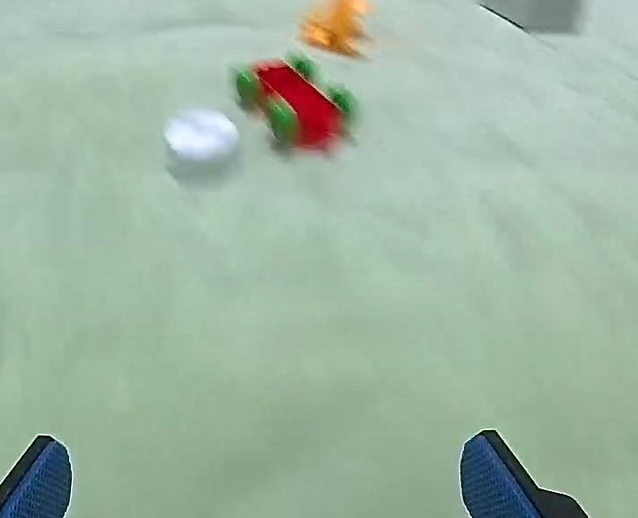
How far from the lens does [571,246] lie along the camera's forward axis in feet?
0.70

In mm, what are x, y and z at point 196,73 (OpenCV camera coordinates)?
(-65, -101, 283)

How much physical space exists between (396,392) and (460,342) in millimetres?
30

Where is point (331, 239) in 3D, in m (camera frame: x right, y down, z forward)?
(0.005, -0.007, 0.205)

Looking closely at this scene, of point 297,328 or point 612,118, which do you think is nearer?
point 297,328

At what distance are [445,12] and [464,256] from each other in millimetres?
259

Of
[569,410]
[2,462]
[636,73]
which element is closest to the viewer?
[2,462]

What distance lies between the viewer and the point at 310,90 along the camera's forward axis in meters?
0.25

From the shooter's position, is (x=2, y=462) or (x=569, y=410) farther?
(x=569, y=410)

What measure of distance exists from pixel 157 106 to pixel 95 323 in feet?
0.43

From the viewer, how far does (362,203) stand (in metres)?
0.22

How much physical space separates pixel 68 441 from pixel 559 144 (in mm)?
261

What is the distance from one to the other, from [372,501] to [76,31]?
13.02 inches

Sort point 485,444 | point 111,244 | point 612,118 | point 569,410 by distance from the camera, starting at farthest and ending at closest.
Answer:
point 612,118
point 111,244
point 569,410
point 485,444

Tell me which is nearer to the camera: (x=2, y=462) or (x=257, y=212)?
(x=2, y=462)

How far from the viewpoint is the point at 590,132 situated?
0.28 meters

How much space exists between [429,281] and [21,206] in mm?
164

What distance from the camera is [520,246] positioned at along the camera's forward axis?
21.1 centimetres

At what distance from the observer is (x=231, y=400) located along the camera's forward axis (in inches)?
6.15

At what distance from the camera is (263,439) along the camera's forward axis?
0.15 meters

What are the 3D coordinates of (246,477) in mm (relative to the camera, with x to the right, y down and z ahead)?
(-19, 59, 141)

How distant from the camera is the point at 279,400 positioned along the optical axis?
6.22 inches

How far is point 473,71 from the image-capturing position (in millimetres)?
316
